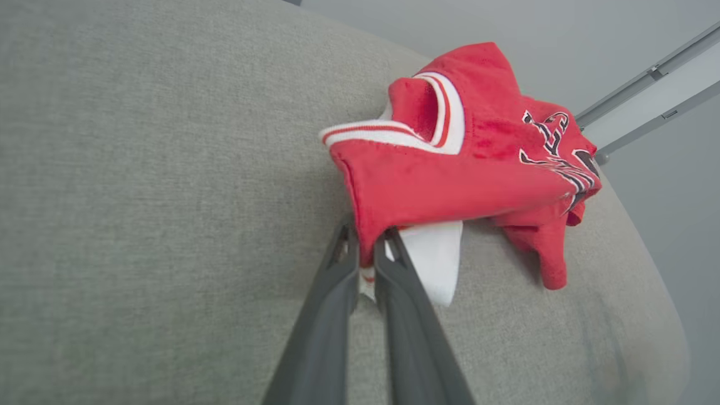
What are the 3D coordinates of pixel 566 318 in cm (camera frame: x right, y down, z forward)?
(18.2, 10.3, 25.7)

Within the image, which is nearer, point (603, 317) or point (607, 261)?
point (603, 317)

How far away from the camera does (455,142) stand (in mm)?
184

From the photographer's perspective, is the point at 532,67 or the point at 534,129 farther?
the point at 532,67

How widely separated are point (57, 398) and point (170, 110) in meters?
0.138

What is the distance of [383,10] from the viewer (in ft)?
1.972

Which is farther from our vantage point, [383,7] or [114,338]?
[383,7]

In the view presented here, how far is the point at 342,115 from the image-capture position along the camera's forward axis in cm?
23.5

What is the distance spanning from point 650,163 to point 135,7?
1.415 m

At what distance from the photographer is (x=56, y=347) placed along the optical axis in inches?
4.33

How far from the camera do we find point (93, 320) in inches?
4.66

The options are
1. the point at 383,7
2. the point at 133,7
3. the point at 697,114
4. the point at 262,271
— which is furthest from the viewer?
the point at 697,114

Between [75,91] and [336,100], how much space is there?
0.154m

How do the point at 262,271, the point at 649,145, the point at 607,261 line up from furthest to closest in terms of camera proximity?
the point at 649,145 > the point at 607,261 > the point at 262,271

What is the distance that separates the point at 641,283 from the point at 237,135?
508 mm

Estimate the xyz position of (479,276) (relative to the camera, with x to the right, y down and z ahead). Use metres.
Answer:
(0.089, 0.056, 0.224)

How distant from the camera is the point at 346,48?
0.294m

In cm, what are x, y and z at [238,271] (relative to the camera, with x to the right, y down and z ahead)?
(-5.8, 3.3, 15.0)

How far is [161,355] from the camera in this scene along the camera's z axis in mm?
124

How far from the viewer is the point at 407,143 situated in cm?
14.4

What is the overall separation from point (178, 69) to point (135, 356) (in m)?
0.159

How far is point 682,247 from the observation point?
0.881m

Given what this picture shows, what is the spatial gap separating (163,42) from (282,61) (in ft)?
0.258
